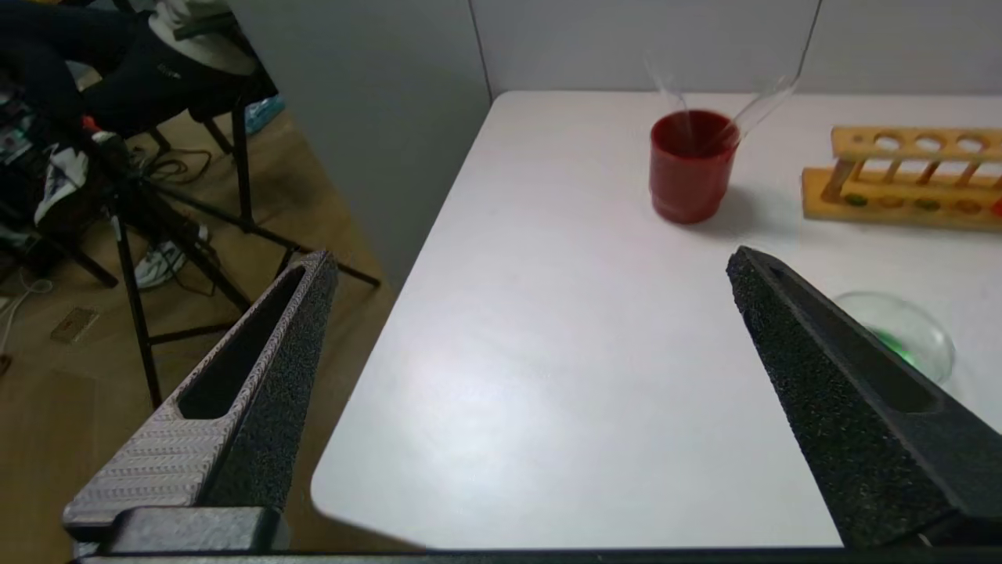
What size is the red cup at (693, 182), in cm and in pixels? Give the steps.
Physical span ≈ 11.1 cm
Opposite edges: (692, 223), (696, 109)
Span in pixels = √((696 − 692)² + (223 − 109)²) = 114 px
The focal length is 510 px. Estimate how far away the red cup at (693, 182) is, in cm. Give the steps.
Distance = focal length × physical span / span in pixels = 510 × 11.1 / 114 = 49.7 cm
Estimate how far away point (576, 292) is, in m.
0.507
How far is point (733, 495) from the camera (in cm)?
37.0
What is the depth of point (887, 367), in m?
0.083
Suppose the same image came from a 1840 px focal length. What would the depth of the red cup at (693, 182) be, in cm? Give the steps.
Distance = focal length × physical span / span in pixels = 1840 × 11.1 / 114 = 179.2 cm
